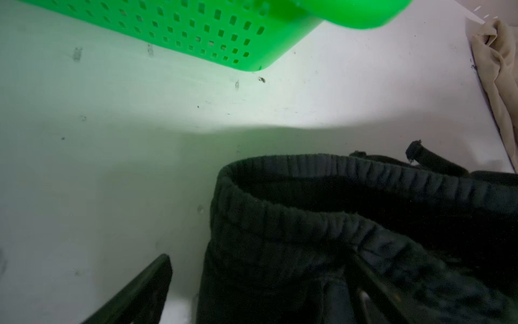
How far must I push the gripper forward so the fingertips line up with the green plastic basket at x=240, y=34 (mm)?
56 mm from the fingertips.
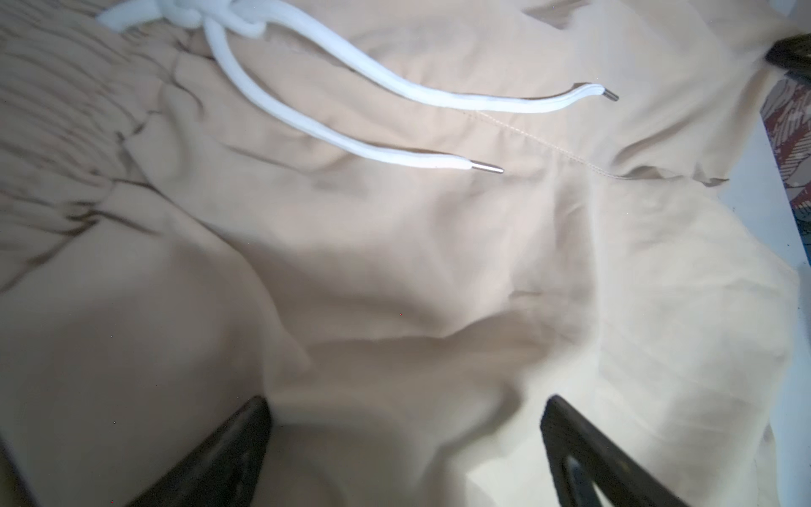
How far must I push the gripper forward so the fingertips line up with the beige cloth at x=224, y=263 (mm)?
29 mm from the fingertips.
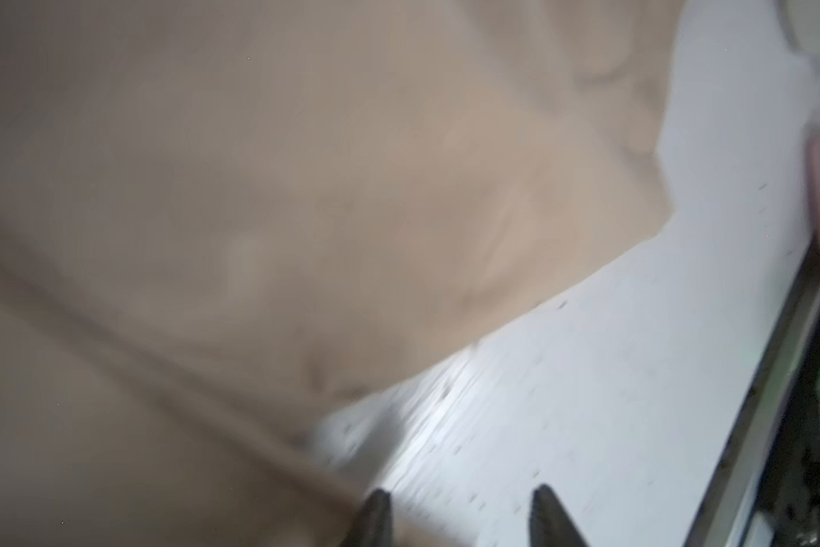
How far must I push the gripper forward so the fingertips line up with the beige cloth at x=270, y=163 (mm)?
49 mm from the fingertips.
